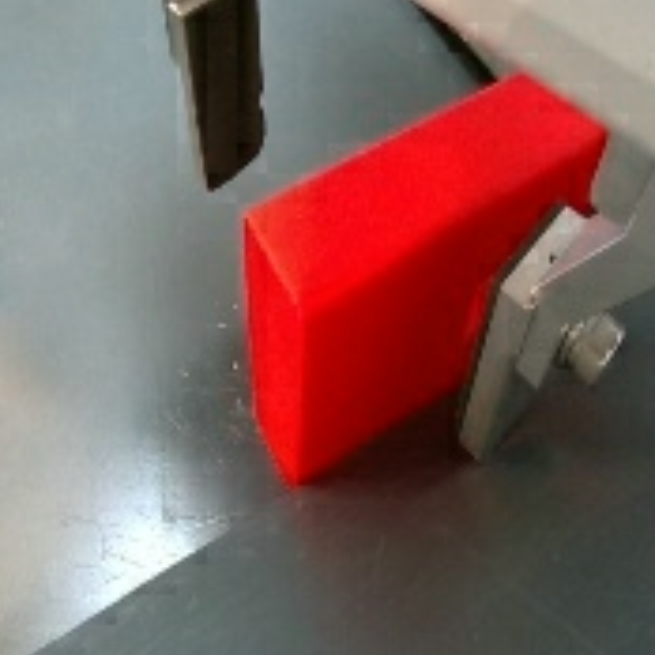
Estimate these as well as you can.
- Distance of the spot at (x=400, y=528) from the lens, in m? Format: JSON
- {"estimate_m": 0.118}
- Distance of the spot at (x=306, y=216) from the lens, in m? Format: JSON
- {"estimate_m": 0.120}
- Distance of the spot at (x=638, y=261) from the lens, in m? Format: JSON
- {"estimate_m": 0.093}
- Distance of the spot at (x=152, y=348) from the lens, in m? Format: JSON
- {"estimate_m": 0.179}
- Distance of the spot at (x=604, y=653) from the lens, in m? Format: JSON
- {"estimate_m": 0.076}
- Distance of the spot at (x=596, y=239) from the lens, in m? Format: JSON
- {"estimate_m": 0.100}
